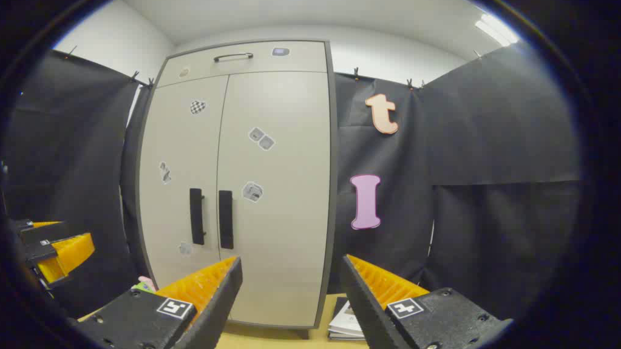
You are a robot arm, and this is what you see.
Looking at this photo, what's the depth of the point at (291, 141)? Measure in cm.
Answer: 42.4
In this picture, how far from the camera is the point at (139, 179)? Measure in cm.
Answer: 38.1
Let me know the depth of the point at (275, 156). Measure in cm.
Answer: 42.0
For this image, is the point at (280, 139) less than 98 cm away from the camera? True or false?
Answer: True.
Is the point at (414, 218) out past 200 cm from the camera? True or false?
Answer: False.
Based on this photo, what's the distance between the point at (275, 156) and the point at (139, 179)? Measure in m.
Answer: 0.395
